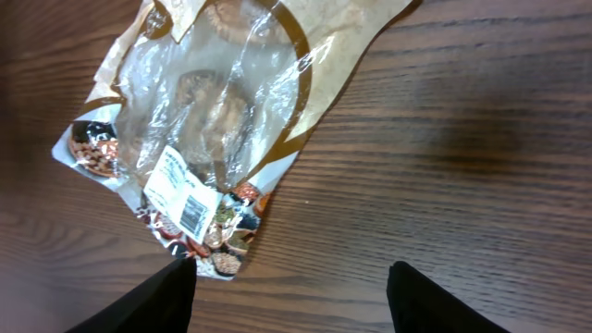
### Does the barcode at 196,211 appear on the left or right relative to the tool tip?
left

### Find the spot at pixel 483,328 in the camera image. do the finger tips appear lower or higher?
higher

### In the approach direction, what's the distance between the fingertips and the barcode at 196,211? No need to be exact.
about 7 centimeters

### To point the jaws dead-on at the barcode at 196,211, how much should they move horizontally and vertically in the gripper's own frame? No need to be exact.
left: 5 centimeters / down: 2 centimeters

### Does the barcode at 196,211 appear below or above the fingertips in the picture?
above

